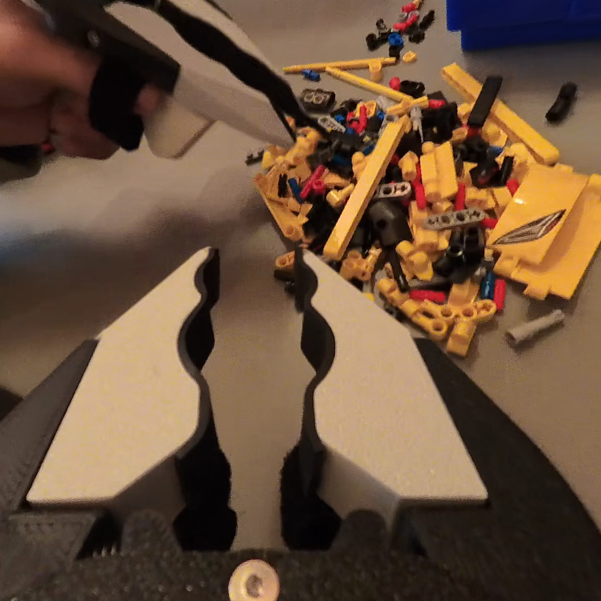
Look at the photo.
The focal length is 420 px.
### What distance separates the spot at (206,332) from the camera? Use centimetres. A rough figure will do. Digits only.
10

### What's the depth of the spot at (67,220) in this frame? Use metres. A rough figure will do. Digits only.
0.31

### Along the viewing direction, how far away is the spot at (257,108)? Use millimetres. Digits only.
203

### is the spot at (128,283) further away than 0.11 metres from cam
Yes.

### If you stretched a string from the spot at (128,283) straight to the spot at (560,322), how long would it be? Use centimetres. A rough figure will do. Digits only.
24

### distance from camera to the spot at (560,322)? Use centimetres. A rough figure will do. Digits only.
19

